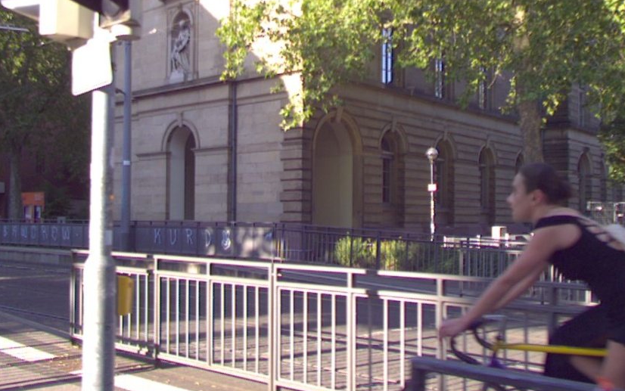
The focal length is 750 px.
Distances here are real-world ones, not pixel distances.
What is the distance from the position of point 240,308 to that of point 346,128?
668 inches

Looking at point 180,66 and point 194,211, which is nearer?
point 180,66

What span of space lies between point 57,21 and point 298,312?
7.35m

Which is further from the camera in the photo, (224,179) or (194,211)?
(194,211)

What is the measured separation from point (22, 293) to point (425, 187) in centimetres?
2130

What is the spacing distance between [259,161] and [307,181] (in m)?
2.18

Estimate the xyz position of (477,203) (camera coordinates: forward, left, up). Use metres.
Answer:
(35.17, -7.61, -0.33)

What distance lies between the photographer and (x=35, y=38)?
3653cm

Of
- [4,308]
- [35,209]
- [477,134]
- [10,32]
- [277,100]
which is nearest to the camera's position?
[4,308]

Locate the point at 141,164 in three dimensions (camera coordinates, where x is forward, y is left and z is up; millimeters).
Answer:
(30779, 7020, 1244)

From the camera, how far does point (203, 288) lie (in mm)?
14268

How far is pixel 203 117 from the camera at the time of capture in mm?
28367

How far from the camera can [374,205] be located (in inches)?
1126

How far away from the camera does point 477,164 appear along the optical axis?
116ft

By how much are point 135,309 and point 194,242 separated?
9.18 meters

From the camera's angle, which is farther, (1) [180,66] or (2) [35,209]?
(2) [35,209]

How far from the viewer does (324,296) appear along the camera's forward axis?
42.7 ft

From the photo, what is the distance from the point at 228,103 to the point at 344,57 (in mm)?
8915

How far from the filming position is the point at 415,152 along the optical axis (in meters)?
30.9

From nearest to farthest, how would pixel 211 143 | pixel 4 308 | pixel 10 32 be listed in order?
pixel 4 308 → pixel 211 143 → pixel 10 32

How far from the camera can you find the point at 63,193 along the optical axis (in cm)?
5713

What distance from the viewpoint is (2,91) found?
136 ft

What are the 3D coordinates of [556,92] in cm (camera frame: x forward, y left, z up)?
(1627, -519, 213)
